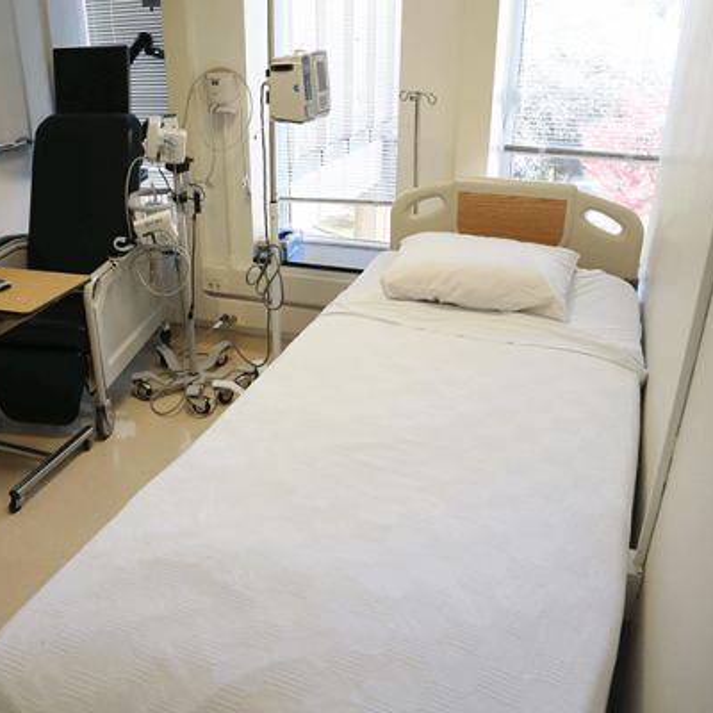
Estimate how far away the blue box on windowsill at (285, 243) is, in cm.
349.0
